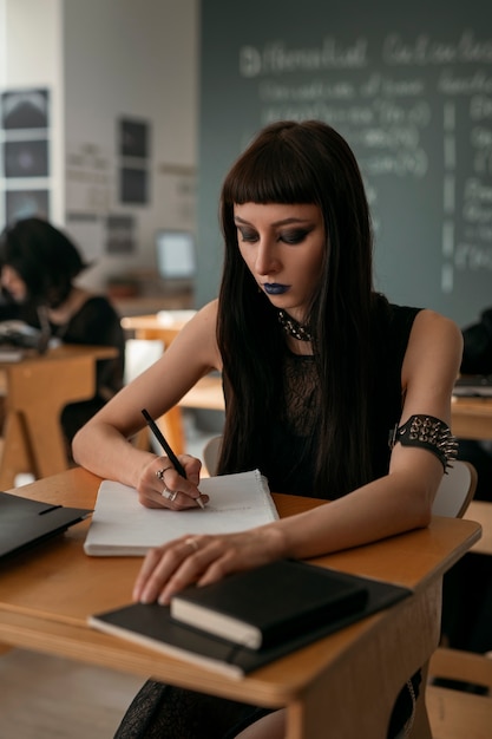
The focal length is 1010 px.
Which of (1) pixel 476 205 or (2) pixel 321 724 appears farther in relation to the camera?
(1) pixel 476 205

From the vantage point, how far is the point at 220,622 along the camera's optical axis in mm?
959

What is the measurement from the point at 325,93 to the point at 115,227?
2439 mm

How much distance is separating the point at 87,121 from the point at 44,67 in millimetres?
435

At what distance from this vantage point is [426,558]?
1271 mm

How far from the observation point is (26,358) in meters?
3.54

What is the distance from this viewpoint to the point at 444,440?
1.52 meters

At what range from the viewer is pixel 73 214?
259 inches

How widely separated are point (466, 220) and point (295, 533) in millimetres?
3800

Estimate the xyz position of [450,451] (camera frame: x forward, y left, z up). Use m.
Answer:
(1.52, -0.31, -0.12)

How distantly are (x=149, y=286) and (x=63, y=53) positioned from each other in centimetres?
170

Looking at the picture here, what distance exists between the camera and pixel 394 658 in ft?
3.84

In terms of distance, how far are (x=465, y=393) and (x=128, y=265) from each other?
488 centimetres

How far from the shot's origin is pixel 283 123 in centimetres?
168

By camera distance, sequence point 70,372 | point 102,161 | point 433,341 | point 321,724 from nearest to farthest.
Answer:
point 321,724 < point 433,341 < point 70,372 < point 102,161

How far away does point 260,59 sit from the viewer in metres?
5.21

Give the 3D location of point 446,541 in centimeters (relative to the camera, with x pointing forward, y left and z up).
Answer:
(135, -27, -23)

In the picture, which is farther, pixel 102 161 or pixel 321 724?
pixel 102 161

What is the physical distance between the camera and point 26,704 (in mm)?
2514

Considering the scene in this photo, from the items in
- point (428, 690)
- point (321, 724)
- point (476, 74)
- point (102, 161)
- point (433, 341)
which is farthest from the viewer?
point (102, 161)

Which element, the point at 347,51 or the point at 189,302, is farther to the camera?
the point at 189,302

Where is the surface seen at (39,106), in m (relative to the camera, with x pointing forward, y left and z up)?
(6.44, 1.32, 1.67)

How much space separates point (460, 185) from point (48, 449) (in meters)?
2.37
